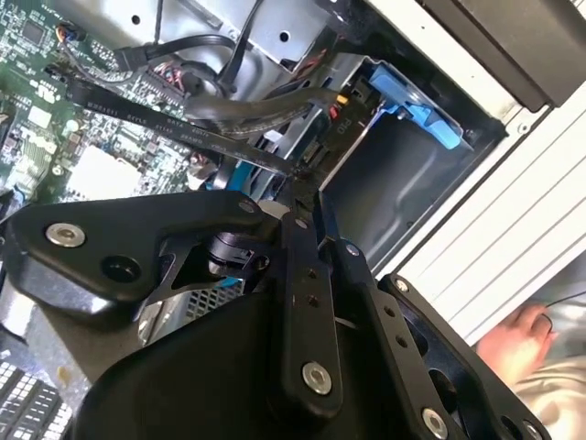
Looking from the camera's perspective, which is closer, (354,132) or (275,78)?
(354,132)

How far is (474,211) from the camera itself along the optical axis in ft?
1.175

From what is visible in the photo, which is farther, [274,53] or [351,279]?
[274,53]

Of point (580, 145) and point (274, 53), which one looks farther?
point (580, 145)

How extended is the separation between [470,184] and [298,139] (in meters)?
0.081

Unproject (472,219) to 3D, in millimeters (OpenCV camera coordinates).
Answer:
(182, 0, 362)

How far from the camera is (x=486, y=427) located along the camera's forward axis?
0.077 meters

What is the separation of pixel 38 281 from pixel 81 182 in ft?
0.855

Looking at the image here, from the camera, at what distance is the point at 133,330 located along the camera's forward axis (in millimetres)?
70

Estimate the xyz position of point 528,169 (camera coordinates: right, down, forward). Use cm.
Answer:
(22.6, -4.8, 34.2)

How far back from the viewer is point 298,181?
14.9cm

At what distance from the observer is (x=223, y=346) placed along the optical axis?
0.071 meters

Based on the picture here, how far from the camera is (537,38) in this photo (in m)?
0.132

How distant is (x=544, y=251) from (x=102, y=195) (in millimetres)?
442

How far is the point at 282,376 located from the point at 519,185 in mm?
368

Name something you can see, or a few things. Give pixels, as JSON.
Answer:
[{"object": "flat black disk wire", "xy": [183, 123]}]

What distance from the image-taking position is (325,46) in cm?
19.4

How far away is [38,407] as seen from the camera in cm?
31.5
